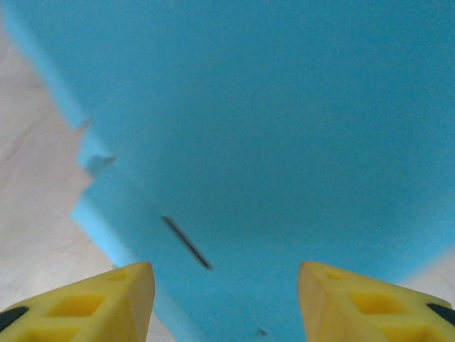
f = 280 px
Question: Starting from the current fingertip position, how should the arm move in the gripper frame to reach the blue paper box at (271,128)?
a) right 3 centimetres, then up 2 centimetres, then forward 9 centimetres b) left 3 centimetres, then down 2 centimetres, then forward 9 centimetres c) left 3 centimetres, then up 2 centimetres, then forward 9 centimetres d) right 3 centimetres, then down 2 centimetres, then forward 9 centimetres
Answer: a)

